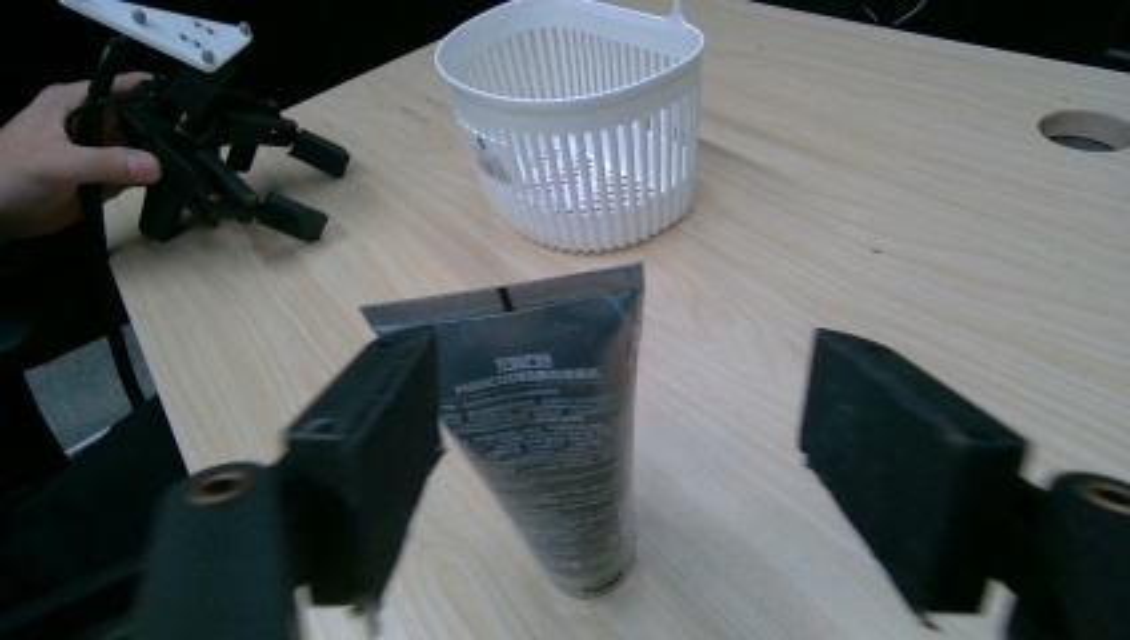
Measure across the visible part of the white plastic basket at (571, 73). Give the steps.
True span: about 12.9 cm
Opposite edges: (459, 125), (696, 125)
Span in pixels = 696 - 459 = 237 px
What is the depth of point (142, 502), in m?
0.336
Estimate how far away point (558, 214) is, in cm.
32.5
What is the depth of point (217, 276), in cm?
39.1
